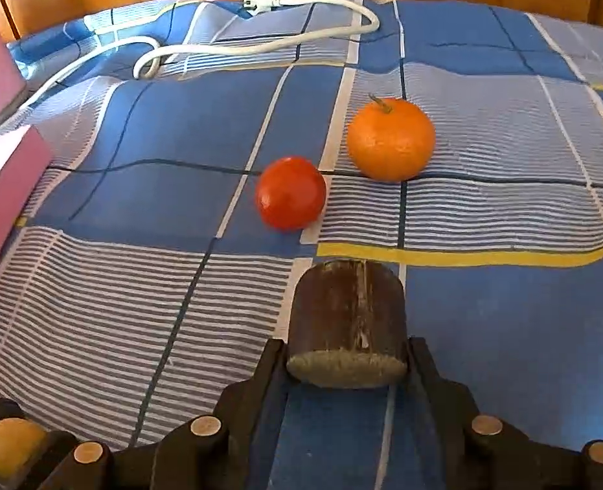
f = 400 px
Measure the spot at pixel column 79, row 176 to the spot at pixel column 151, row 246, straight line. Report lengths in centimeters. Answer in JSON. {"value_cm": 9.9}
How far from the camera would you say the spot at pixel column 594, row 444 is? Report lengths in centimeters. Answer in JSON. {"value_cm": 6.0}
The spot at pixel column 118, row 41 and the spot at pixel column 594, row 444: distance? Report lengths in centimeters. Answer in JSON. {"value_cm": 50.3}
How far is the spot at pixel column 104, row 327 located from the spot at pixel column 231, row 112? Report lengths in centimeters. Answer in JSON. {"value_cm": 14.6}
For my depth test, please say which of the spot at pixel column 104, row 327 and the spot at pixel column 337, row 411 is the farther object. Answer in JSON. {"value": "spot at pixel column 104, row 327"}
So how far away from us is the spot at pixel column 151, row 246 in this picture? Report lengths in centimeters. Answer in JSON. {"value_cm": 17.3}
